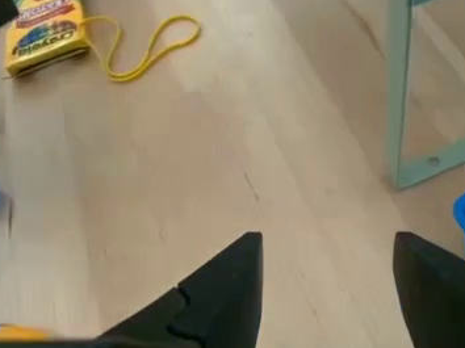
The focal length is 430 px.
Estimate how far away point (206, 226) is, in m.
0.269
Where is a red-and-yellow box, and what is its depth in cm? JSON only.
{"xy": [46, 34], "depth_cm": 36.2}
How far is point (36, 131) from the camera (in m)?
0.329
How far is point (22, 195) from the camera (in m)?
0.304
